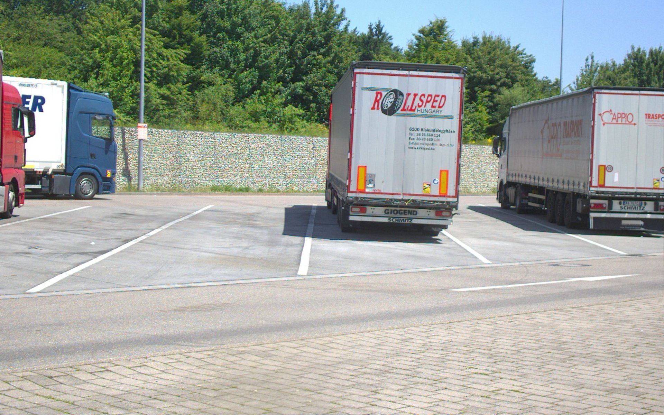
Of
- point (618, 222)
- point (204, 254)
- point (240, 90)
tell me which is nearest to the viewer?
point (204, 254)

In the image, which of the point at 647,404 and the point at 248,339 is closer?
the point at 647,404

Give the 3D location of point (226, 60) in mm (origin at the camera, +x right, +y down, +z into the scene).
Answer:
(-4946, -6755, 56407)

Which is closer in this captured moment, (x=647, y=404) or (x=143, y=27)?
(x=647, y=404)

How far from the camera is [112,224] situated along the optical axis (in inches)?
1118

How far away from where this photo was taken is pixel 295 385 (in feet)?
26.5

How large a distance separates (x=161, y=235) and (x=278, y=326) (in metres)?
14.1

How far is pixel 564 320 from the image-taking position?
11.9 metres

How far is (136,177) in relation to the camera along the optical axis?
4821 cm

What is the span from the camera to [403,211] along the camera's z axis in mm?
26942

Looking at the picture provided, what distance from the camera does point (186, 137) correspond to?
1985 inches

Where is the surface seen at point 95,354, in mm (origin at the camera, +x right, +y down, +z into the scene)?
(-1938, 1247, 9811)

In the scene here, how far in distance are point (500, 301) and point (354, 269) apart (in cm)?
569

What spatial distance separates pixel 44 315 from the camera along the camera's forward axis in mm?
12888

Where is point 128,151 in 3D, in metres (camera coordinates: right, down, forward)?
(-8.16, -2.11, 48.17)

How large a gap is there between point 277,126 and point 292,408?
5040 cm

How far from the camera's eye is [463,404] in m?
7.66

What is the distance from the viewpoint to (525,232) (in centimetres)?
3187

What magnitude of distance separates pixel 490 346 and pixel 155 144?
40265 millimetres

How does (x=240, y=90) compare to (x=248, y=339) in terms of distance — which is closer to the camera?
(x=248, y=339)

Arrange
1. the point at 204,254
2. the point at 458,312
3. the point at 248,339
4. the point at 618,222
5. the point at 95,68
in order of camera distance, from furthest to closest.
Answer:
the point at 95,68, the point at 618,222, the point at 204,254, the point at 458,312, the point at 248,339

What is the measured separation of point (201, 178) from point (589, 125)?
70.5 feet

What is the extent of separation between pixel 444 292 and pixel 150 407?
9217 mm
